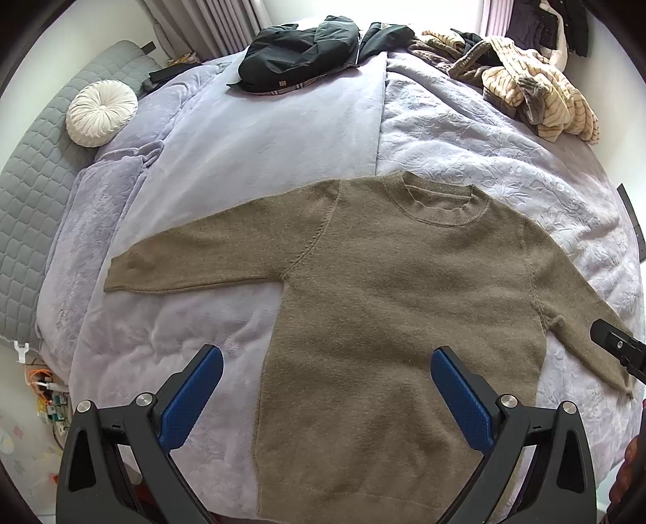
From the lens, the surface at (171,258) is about 0.386 m away.
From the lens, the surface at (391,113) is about 0.466 m away.
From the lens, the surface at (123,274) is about 0.387 m away.
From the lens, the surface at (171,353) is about 0.338 m away.
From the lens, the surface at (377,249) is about 0.349 m away.
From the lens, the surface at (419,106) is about 0.449 m away.
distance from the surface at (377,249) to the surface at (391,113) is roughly 0.357 m
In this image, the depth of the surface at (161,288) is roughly 0.373 m.
